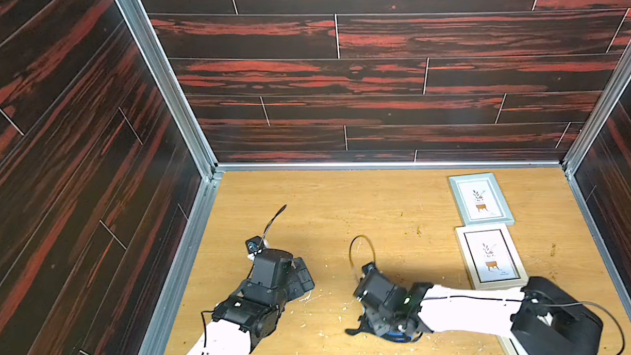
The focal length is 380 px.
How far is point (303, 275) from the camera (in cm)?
78.1
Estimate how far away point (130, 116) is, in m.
0.88
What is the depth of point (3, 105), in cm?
57.2
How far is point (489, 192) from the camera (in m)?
1.15
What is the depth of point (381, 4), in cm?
84.9
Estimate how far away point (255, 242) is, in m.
0.76
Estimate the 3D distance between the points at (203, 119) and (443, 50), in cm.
71.7
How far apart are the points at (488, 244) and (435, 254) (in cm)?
14.8
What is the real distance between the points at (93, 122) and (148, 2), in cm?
31.8
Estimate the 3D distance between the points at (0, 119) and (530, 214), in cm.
117.1
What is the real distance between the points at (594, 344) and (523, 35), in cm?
72.7
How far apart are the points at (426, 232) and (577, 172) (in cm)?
58.5
